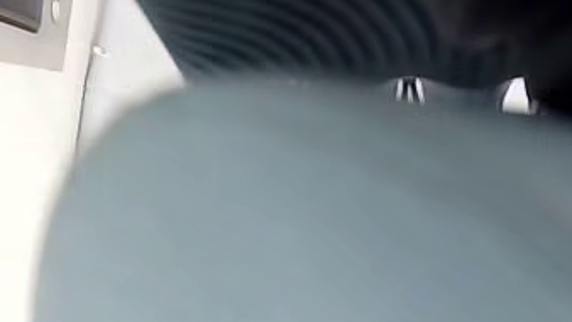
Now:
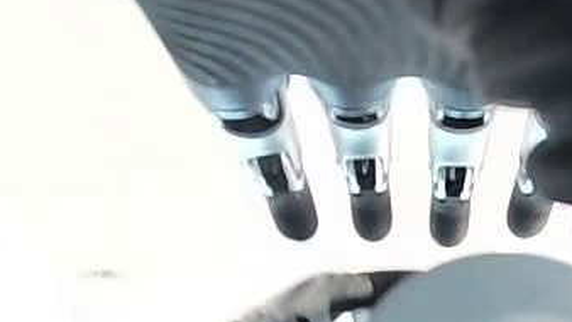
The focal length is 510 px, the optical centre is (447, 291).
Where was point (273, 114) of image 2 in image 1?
moved
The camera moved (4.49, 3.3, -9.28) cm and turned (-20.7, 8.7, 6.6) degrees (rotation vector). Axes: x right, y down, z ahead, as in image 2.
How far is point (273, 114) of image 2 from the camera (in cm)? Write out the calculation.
Same point in image 1: it moved, so can't triangulate
Depth by eye ≈ 13.8 cm
